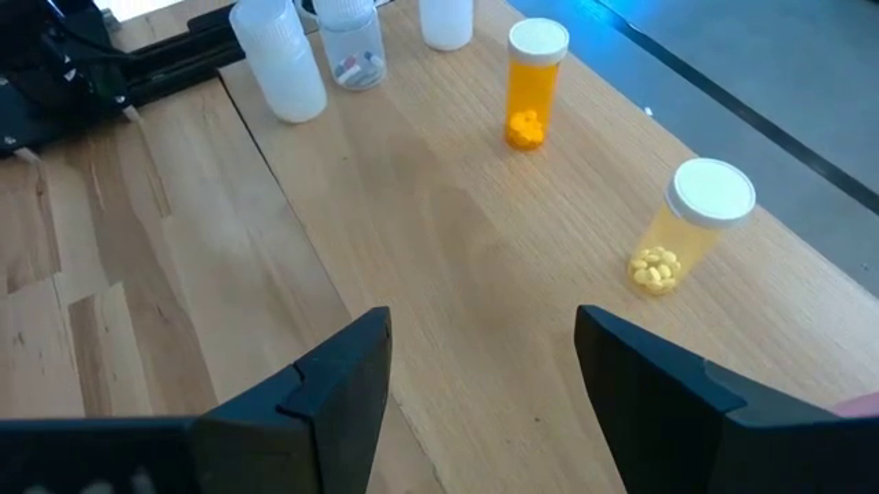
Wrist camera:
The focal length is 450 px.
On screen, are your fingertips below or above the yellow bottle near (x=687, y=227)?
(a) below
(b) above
(a)
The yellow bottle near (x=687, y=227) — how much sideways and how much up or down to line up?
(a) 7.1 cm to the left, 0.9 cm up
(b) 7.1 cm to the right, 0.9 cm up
(b)
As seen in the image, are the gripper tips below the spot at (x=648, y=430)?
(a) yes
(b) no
(b)
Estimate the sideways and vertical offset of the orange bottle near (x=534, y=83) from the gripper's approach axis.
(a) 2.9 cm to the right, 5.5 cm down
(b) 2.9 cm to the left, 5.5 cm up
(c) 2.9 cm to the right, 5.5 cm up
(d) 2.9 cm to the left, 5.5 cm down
(c)
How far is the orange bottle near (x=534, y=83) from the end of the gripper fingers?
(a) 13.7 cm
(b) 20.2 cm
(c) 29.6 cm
(a)
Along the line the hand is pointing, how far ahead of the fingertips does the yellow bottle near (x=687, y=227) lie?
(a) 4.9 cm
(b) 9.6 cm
(a)
